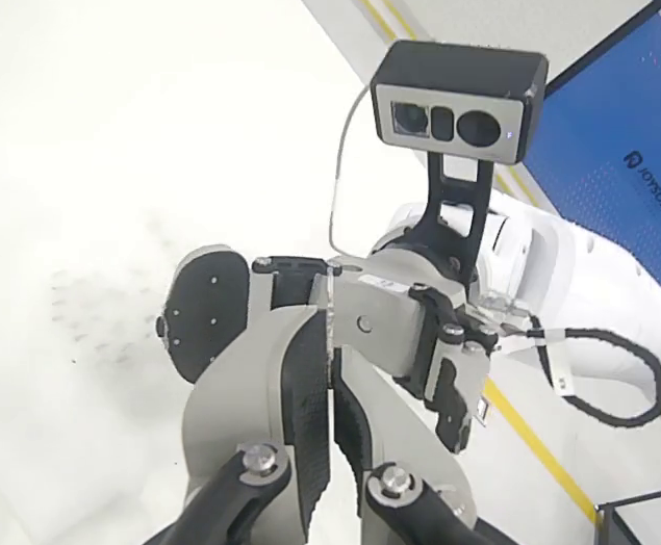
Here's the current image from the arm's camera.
Input: How far away from the viewer does pixel (x=649, y=86) sit?
Output: 108.3 inches.
Input: How far is pixel (x=504, y=422) from me, looking through this camera?
Output: 77.5 inches.
Input: Quick one: pixel (x=32, y=111) or pixel (x=447, y=279), which is farther out from the camera?
Output: Pixel (x=32, y=111).
